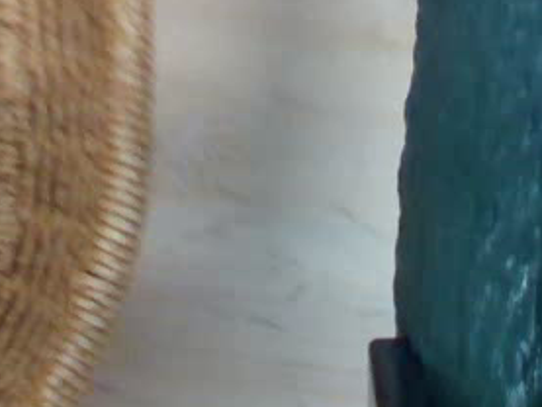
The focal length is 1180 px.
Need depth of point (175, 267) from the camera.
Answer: The range from the camera to point (175, 267) is 33.3 cm.
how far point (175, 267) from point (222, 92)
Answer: The estimated distance from point (222, 92) to point (175, 267) is 5.1 cm.
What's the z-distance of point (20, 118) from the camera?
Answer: Point (20, 118) appears at a camera distance of 33.0 cm.
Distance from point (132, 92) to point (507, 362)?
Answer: Taking depth into account, point (507, 362) and point (132, 92) are 11.6 cm apart.
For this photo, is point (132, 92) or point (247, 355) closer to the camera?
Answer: Between point (132, 92) and point (247, 355), the lens is nearest to point (132, 92).
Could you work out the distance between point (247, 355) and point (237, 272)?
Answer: The estimated distance from point (237, 272) to point (247, 355) is 2.3 cm.
